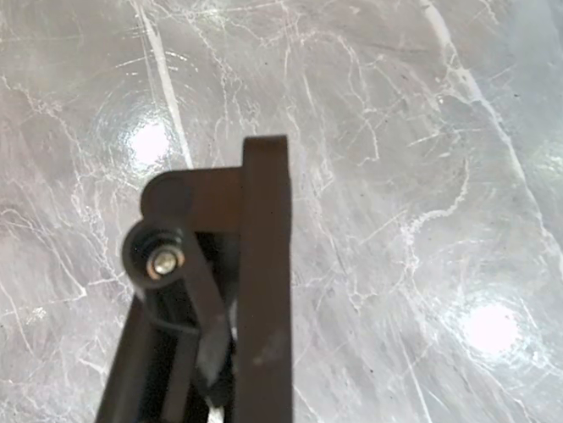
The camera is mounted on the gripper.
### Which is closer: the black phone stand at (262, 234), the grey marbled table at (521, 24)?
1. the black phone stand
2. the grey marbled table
1

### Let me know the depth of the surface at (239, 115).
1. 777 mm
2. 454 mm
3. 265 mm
3

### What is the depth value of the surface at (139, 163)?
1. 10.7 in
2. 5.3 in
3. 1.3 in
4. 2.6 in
1

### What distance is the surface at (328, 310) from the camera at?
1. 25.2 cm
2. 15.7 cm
1

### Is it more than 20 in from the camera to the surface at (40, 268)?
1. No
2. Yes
1

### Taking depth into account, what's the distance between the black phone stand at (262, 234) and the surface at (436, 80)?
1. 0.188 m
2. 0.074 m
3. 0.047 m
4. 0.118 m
1

